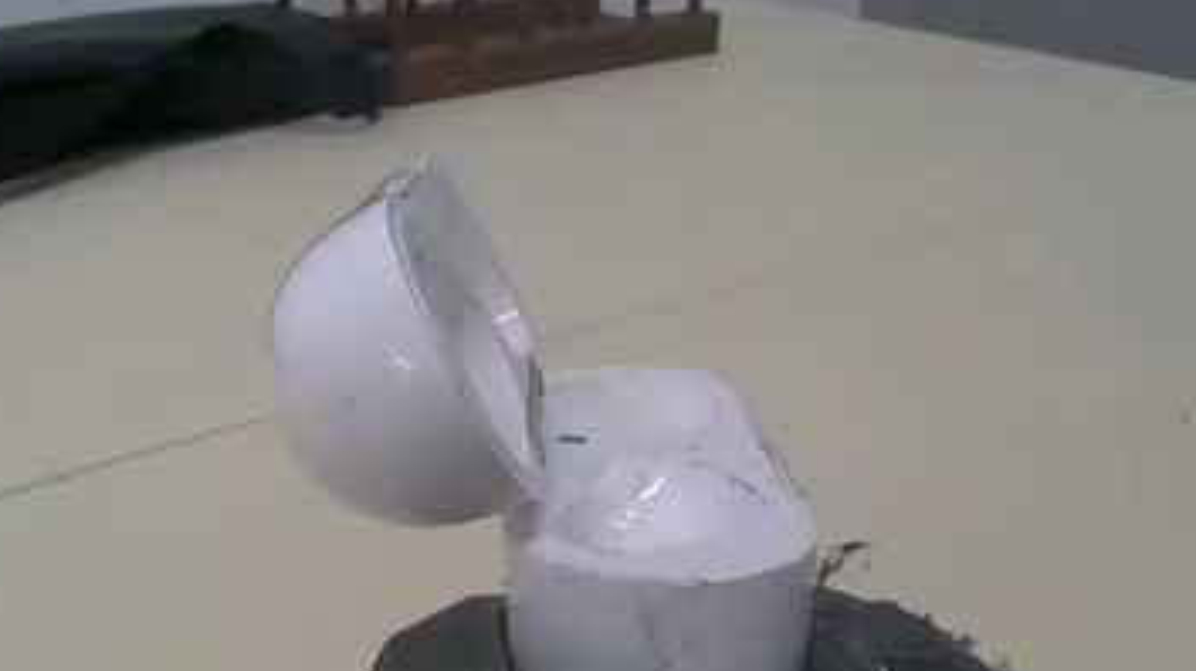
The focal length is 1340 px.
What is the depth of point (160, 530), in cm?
27.7
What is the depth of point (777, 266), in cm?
40.6
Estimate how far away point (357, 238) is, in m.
0.082
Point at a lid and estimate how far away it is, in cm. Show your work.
Pixel: (398, 337)
Edges: (339, 230), (466, 518)
Span in the image = √((466 − 339)² + (518 − 230)²) = 315 px
Actual span ≈ 2.0 cm
Distance = focal length × actual span ÷ span in the image = 1340 × 2.0 ÷ 315 = 8.5 cm
